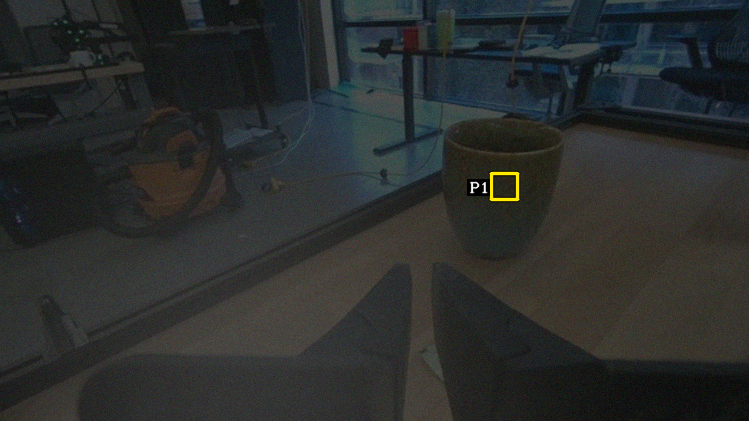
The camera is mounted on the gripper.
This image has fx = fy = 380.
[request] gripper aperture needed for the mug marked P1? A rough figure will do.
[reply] 9 centimeters
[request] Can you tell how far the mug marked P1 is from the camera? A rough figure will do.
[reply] 30 centimeters
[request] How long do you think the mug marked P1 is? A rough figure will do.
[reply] 14 centimeters
